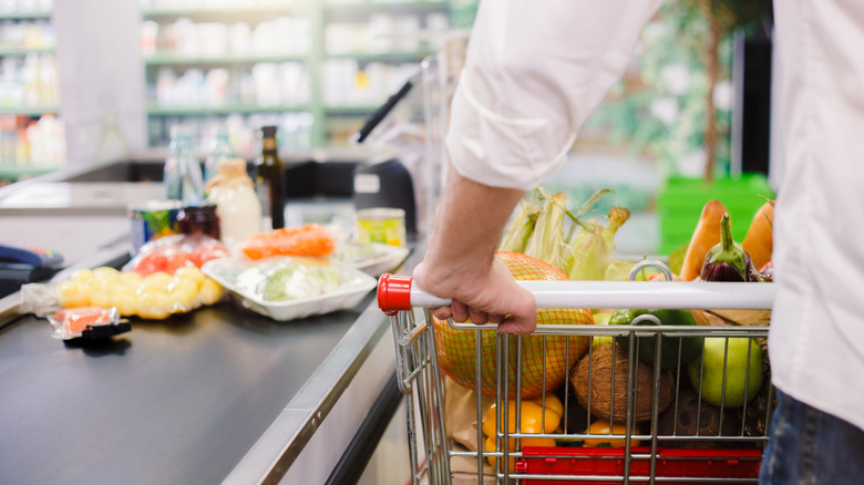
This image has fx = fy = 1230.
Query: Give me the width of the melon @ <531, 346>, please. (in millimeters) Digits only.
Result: 185
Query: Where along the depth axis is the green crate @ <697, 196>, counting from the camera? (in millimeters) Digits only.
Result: 4008
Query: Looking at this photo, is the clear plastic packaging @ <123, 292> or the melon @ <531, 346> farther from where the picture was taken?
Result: clear plastic packaging
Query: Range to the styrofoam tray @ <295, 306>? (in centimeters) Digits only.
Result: 178.6
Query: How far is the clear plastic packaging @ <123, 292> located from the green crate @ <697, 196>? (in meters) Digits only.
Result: 2.562
